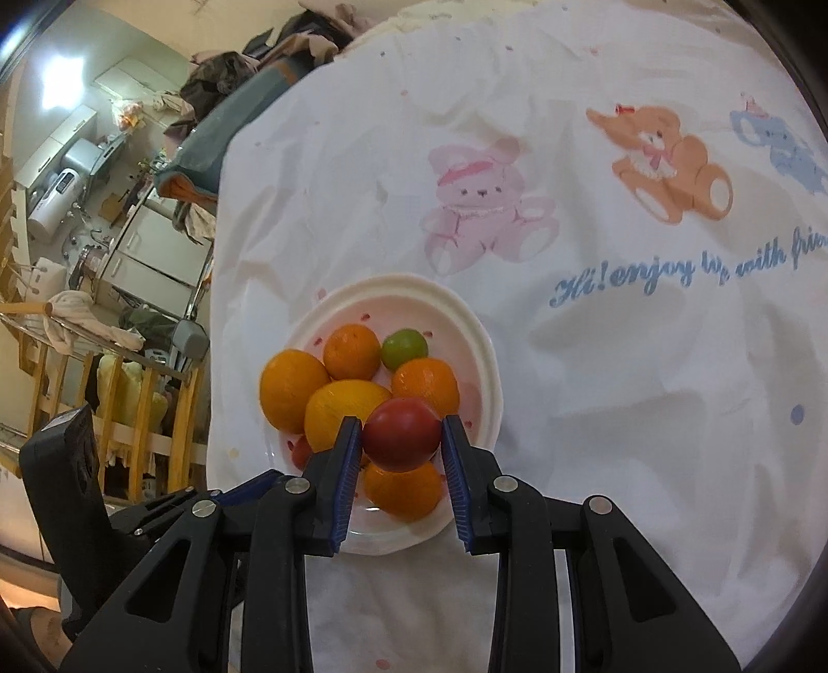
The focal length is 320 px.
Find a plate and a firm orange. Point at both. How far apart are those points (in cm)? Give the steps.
Plate: pixel (386, 305), depth: about 23.6 cm
Firm orange: pixel (429, 379), depth: about 17.6 cm
Gap across the image: about 5.5 cm
Depth gap = 23.6 - 17.6 = 6.0 cm
Straight-line distance = sqrt(gap across the image^2 + depth gap^2) = sqrt(5.5^2 + 6.0^2) = 8.1 cm
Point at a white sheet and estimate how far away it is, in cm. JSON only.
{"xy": [674, 393], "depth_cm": 11.2}
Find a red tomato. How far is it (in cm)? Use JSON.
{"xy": [401, 435], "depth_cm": 11.7}
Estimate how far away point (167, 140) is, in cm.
51.5
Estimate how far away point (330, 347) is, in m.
0.228
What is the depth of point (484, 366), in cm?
17.5
